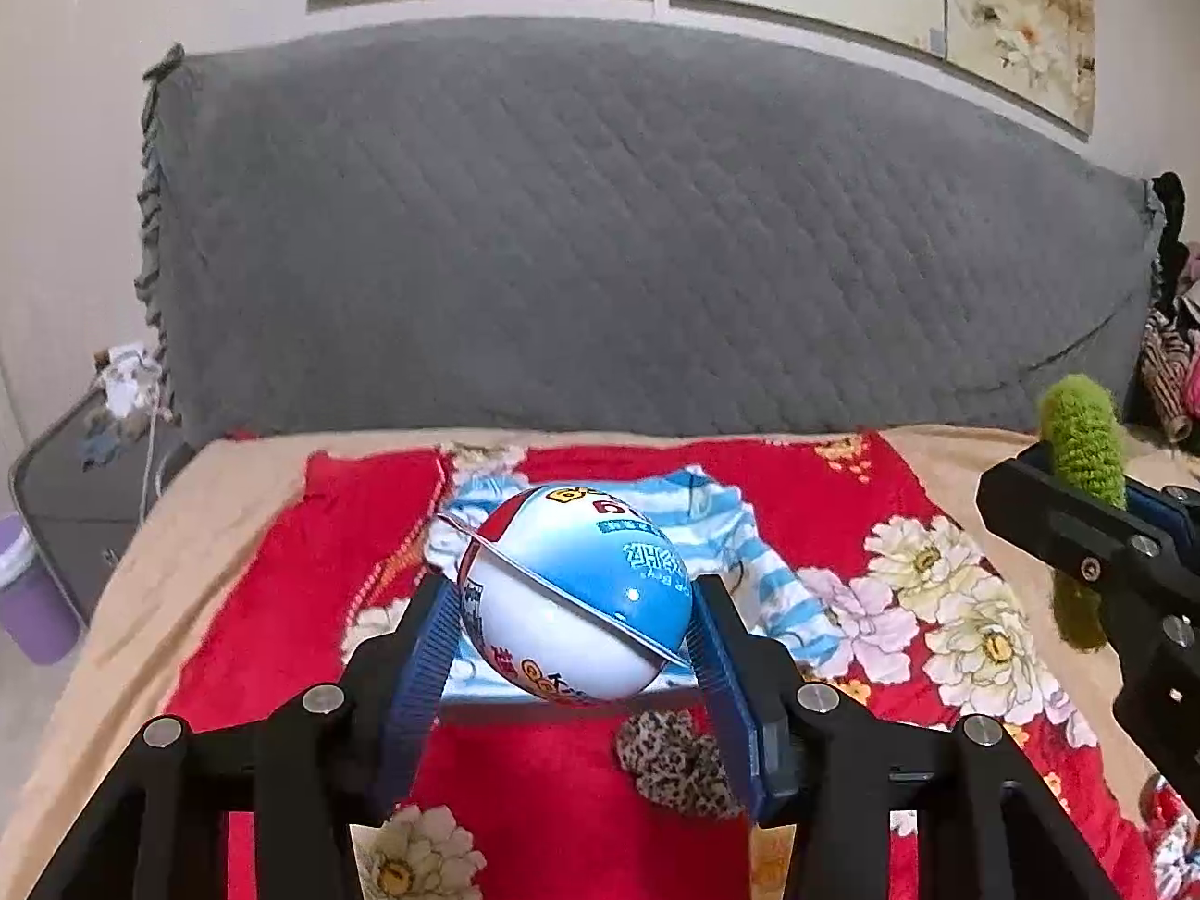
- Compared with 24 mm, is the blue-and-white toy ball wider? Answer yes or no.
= yes
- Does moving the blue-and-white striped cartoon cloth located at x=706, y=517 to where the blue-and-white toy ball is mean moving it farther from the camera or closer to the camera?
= closer
